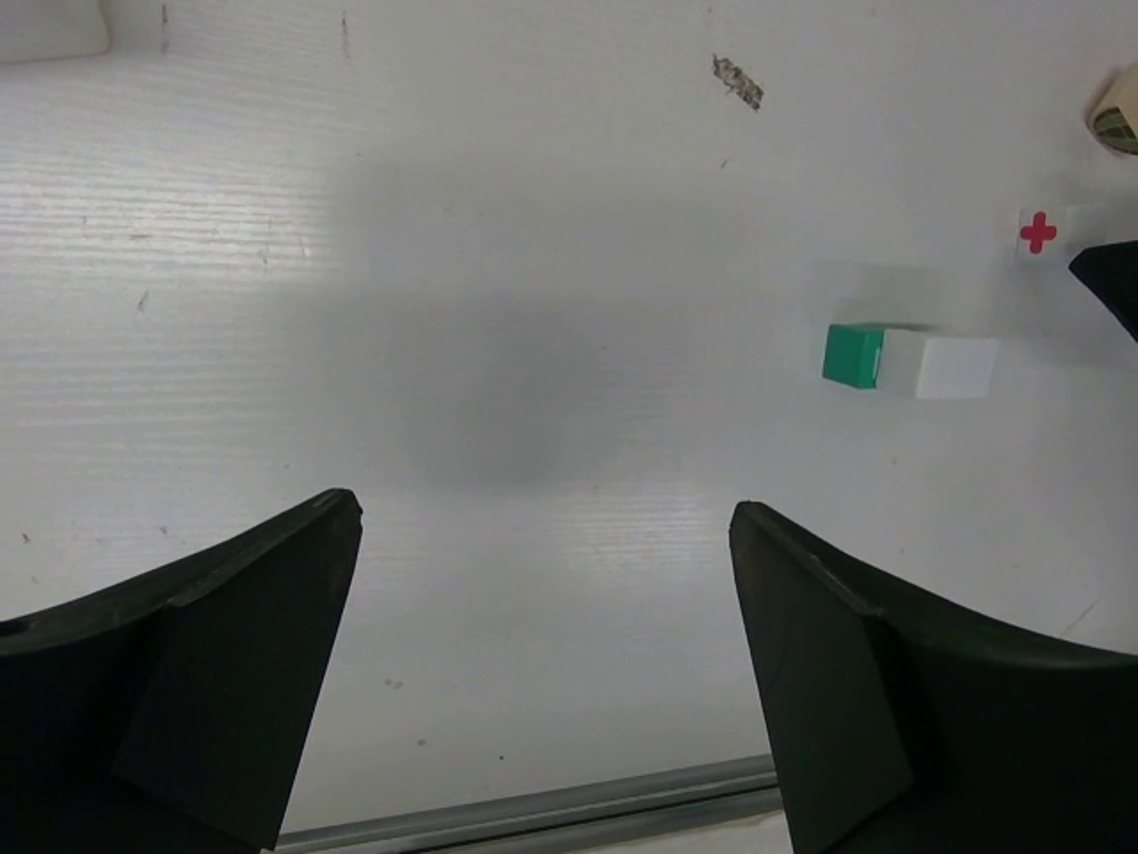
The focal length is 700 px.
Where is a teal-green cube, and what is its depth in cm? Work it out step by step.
Location: (850, 363)
Endpoints: (848, 385), (857, 327)
Size in pixels = √((857 − 848)² + (385 − 327)²) = 59 px
Actual size ≈ 3.0 cm
Distance from the camera = focal length × actual size ÷ size in pixels = 700 × 3.0 ÷ 59 = 35.6 cm
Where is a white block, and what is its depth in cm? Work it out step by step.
Location: (927, 365)
Endpoints: (880, 359), (991, 372)
Size in pixels = √((991 − 880)² + (372 − 359)²) = 112 px
Actual size ≈ 5.3 cm
Distance from the camera = focal length × actual size ÷ size in pixels = 700 × 5.3 ÷ 112 = 33.1 cm
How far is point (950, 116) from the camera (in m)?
0.361
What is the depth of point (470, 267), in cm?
31.0
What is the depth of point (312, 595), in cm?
12.5
